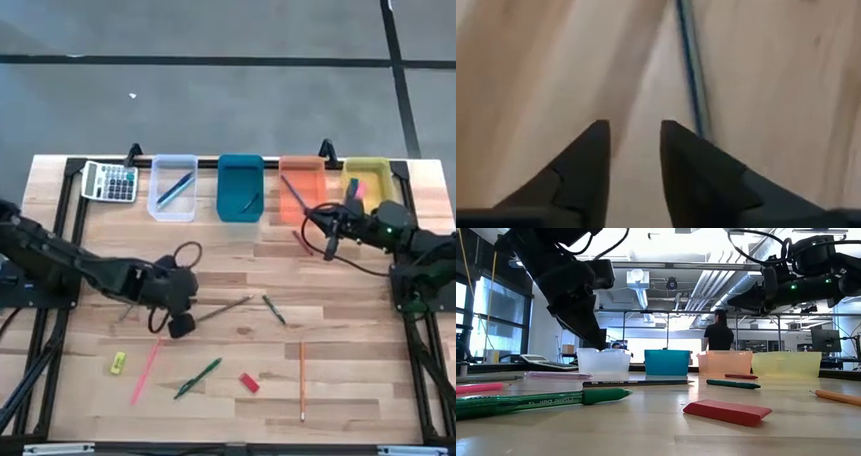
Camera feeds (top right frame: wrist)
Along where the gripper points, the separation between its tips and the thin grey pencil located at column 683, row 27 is 76 mm.
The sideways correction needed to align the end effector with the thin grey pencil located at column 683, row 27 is 26 mm to the right.
